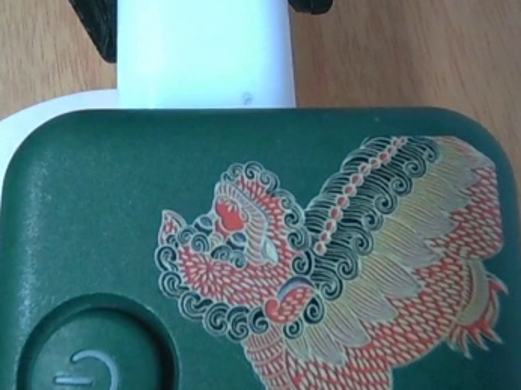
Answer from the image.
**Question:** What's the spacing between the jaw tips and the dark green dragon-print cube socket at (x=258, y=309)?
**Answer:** 4.1 centimetres

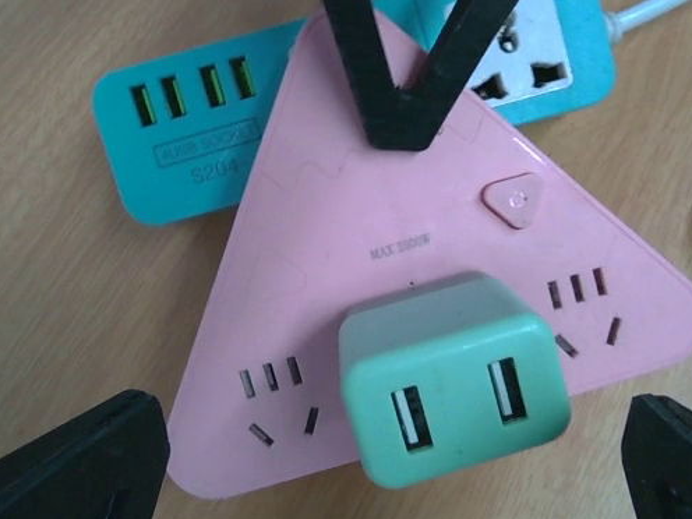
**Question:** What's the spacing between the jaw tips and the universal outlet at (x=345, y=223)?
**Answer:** 6.1 centimetres

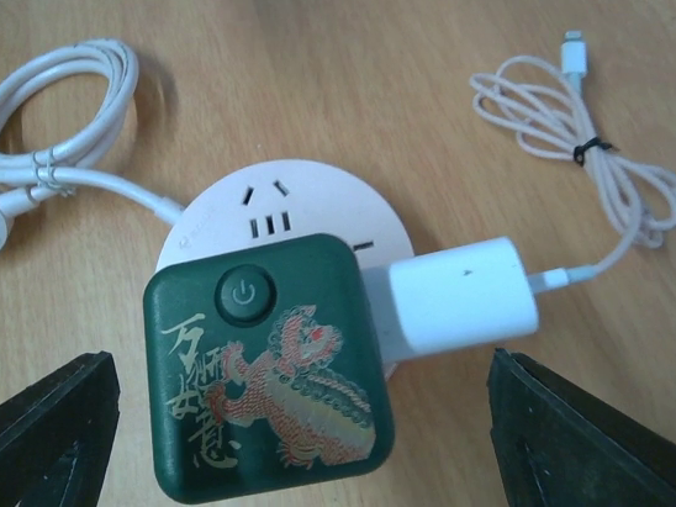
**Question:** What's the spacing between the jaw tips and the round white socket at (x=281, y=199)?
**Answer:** 10.3 centimetres

